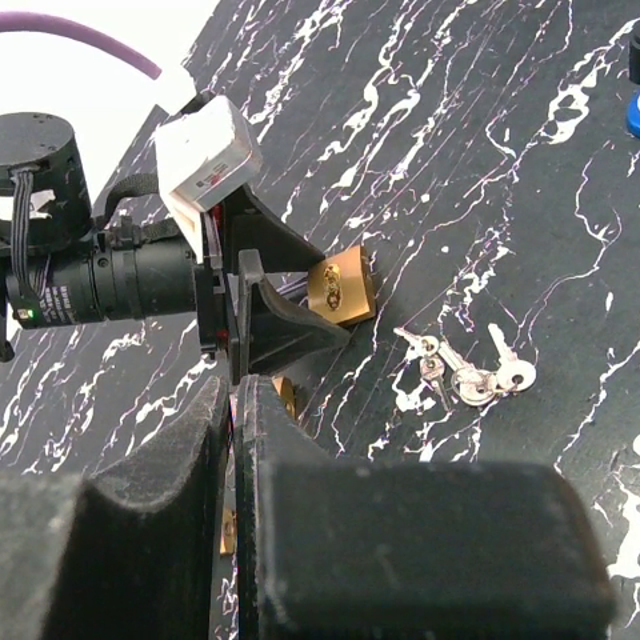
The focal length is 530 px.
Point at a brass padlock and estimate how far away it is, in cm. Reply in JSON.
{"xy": [342, 296], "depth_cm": 36.2}
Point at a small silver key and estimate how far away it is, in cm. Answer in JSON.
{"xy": [518, 374], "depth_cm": 28.0}
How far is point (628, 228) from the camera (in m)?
0.275
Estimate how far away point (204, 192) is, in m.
0.251
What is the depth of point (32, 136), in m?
0.247
